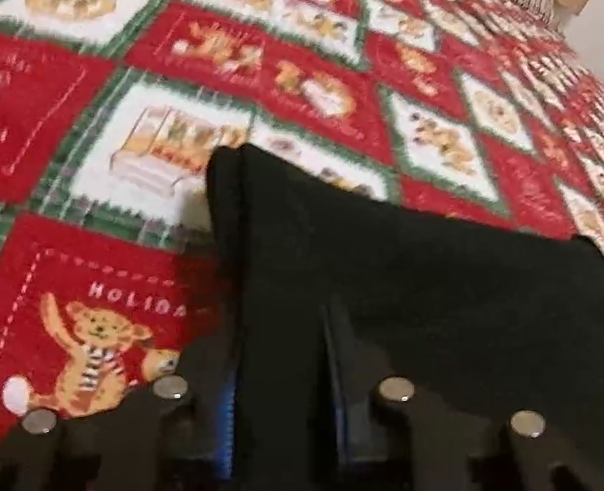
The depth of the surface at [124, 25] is 0.198 meters.
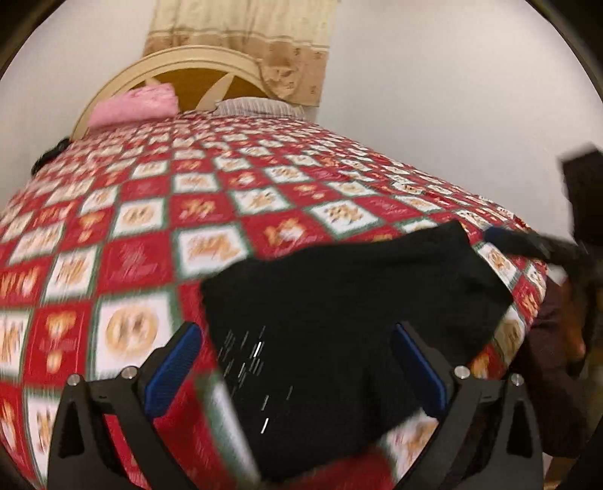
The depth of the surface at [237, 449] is 0.102 meters.
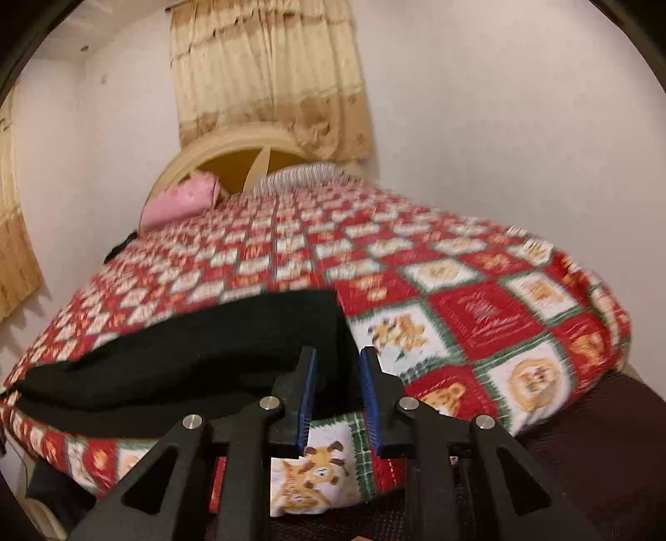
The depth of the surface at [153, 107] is 1.296 meters.
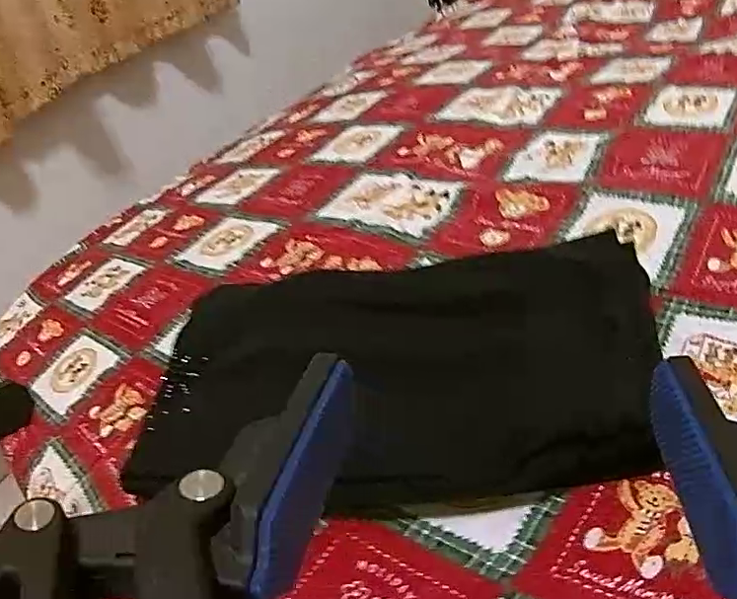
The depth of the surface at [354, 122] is 0.698 meters.
